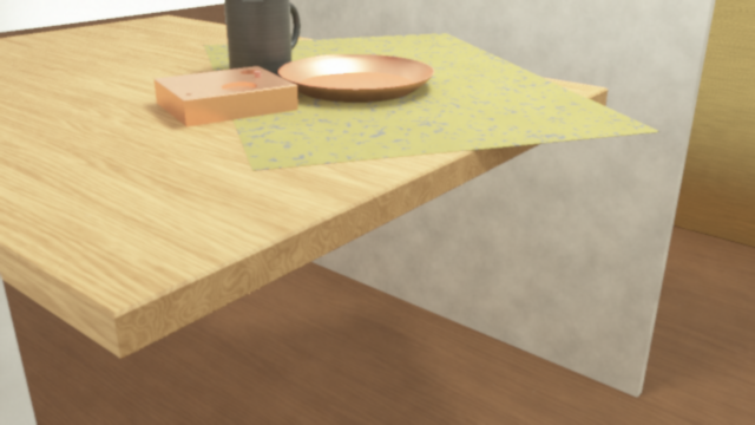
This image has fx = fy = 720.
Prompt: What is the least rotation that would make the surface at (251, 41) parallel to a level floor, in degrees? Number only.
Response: 90

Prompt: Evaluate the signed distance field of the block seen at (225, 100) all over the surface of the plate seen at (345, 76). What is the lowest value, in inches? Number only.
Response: 0.4

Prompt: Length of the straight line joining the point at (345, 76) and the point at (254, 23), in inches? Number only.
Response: 4.9

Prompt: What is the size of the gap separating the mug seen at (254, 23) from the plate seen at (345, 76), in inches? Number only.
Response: 0.5

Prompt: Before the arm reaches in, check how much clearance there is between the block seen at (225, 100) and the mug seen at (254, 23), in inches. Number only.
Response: 1.8

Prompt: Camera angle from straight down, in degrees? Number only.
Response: 66

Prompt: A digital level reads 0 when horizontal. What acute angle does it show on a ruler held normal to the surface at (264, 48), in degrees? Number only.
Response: 0

